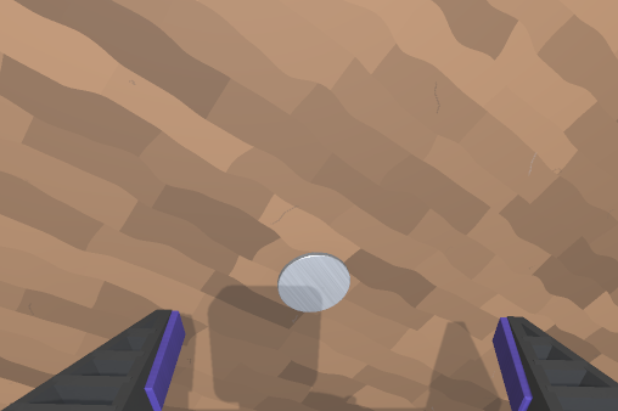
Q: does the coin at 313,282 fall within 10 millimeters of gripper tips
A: No.
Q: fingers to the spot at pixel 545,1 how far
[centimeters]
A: About 10.0 centimeters.
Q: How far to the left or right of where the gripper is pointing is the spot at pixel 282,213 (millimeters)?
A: 17 millimeters left.
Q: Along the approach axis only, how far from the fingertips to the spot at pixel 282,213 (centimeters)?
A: About 2.6 centimeters.
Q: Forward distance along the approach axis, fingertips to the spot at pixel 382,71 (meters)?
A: About 0.034 meters.
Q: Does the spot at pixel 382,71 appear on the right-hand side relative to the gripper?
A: Yes.
